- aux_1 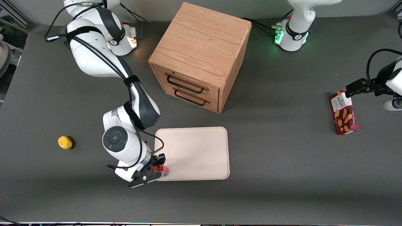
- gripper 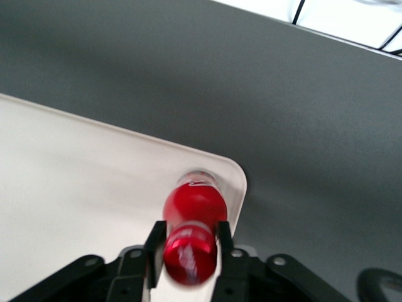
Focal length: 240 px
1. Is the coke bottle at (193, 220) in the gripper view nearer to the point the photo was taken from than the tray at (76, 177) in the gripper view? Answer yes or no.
yes
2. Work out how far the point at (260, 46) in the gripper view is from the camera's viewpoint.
30.3 centimeters
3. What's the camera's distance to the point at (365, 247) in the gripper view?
30.6 centimeters
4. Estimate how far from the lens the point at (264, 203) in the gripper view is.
30.6 centimeters
